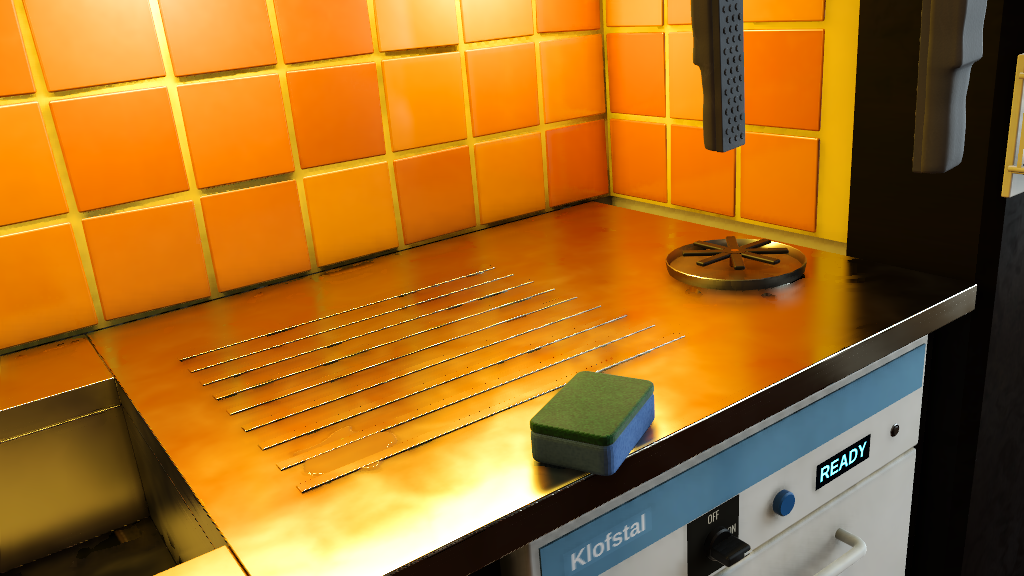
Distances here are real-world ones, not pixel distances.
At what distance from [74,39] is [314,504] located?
0.598m

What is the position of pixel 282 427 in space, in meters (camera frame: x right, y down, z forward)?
(-0.190, 0.115, 0.683)

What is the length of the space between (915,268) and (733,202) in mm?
284

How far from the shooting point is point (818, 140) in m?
1.019

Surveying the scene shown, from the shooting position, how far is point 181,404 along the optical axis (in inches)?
29.14

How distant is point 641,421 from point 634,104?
2.481ft

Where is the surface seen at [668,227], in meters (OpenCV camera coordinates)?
(0.219, -0.085, 1.157)

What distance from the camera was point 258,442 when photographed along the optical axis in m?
0.662

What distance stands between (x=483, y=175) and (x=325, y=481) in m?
0.688

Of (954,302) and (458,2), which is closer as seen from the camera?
(954,302)

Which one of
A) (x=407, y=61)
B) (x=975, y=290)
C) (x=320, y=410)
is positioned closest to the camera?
(x=320, y=410)

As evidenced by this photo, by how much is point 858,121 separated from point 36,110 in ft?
2.923

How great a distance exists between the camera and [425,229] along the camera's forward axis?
46.02 inches

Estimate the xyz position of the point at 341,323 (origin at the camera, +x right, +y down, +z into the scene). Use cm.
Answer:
(-18.5, 3.8, 89.6)

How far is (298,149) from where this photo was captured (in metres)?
1.035

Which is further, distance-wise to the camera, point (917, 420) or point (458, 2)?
point (458, 2)

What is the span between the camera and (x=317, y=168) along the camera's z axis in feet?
3.469

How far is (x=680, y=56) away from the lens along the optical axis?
1.163 meters

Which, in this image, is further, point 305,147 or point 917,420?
point 305,147

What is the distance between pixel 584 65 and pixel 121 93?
663mm

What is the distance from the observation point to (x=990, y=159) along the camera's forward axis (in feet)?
2.740

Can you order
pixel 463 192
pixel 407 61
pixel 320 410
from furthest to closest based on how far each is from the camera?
1. pixel 463 192
2. pixel 407 61
3. pixel 320 410

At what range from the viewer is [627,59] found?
49.16 inches
